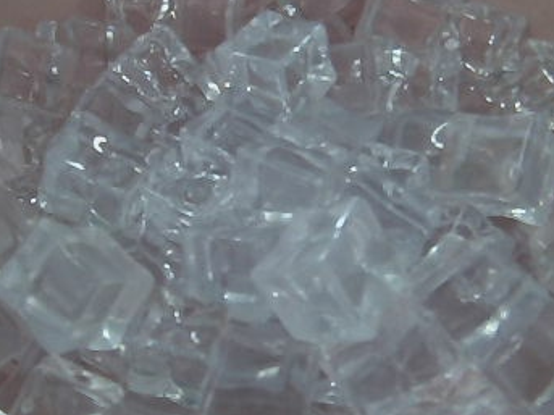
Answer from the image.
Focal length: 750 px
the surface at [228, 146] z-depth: 19.2 cm
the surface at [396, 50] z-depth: 22.6 cm
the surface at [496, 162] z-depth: 18.8 cm
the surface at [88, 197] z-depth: 18.1 cm
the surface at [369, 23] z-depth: 23.5 cm
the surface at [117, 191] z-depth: 18.2 cm
